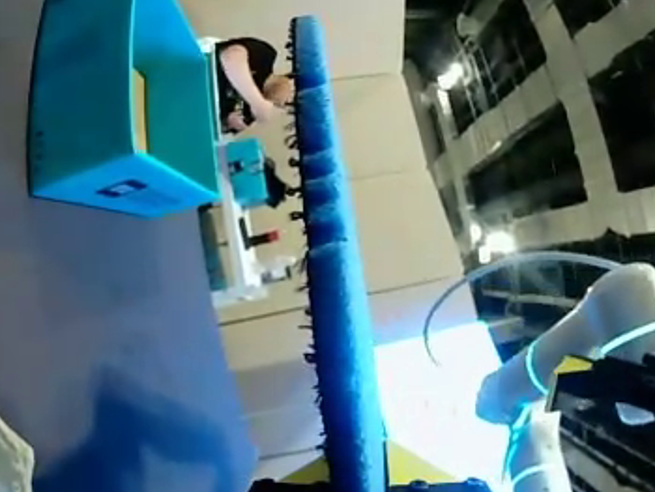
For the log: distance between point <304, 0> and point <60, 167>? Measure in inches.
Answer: Roughly 90.1 in.
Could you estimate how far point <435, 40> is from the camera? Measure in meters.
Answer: Its depth is about 5.724 m.
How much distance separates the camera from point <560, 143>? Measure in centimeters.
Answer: It's about 398.3 cm away.
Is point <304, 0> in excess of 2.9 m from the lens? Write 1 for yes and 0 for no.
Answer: 0
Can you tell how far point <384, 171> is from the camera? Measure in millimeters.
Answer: I'd estimate 2564 mm.
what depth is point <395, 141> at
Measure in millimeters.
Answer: 2627 mm, roughly.
